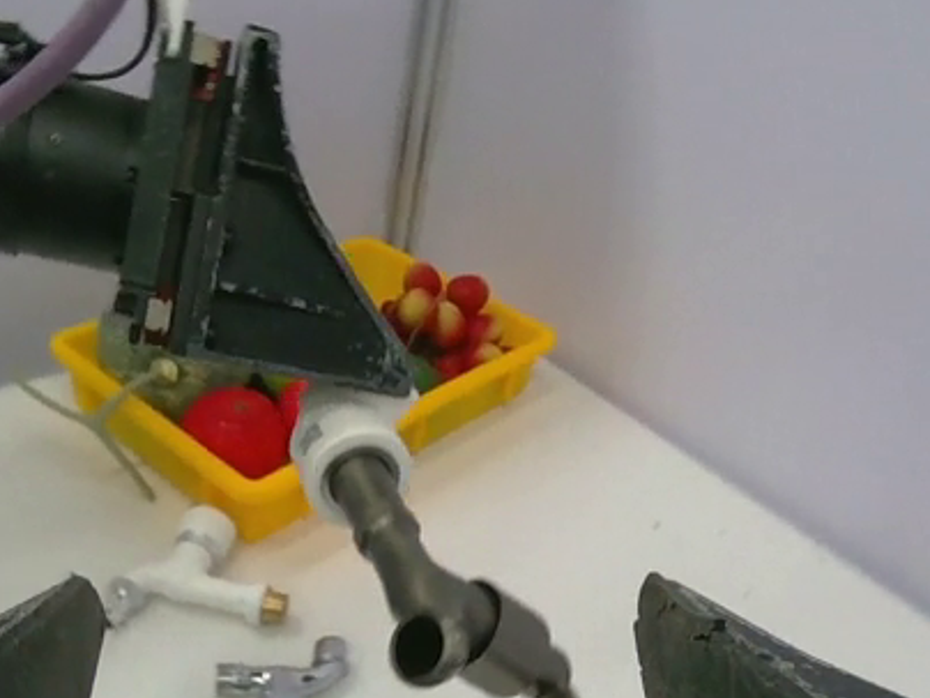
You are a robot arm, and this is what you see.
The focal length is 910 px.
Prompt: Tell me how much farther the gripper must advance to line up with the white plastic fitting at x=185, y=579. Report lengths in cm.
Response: About 24.2 cm along the axis.

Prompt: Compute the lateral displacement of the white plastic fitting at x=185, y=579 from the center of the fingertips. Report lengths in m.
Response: Should be 0.126 m to the left.

